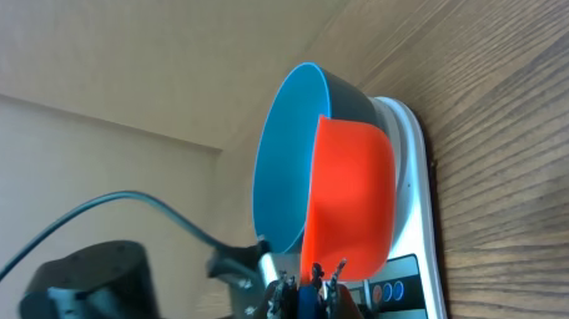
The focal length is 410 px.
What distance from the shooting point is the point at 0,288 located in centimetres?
89.5

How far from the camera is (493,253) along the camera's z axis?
0.832 feet

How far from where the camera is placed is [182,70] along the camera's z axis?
0.76 metres

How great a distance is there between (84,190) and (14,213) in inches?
5.56

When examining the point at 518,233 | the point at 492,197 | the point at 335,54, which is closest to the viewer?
the point at 518,233

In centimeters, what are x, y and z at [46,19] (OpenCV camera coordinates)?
(-36.6, -21.8, 65.8)

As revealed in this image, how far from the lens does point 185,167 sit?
1.12m

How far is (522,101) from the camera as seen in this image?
0.840 feet

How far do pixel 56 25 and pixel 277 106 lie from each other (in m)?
0.47

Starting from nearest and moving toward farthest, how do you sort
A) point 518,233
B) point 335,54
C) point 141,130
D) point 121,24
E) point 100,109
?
point 518,233
point 335,54
point 121,24
point 100,109
point 141,130

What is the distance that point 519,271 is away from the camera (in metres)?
0.23

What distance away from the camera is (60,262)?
0.27 metres

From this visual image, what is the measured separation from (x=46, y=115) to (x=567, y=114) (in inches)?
41.85

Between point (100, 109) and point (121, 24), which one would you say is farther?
point (100, 109)

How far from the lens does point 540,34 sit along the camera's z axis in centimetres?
25.2

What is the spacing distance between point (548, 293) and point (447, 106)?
16.2 cm

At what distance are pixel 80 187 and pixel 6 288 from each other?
0.814 feet

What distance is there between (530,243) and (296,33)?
500mm

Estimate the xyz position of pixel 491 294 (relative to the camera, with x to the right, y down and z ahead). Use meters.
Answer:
(0.133, 0.087, 0.250)

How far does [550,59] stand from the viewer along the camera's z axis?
0.24m

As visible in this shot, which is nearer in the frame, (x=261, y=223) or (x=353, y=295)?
(x=353, y=295)

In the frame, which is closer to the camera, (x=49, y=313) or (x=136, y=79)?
(x=49, y=313)

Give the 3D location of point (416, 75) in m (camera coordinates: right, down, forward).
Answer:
(0.124, -0.079, 0.371)
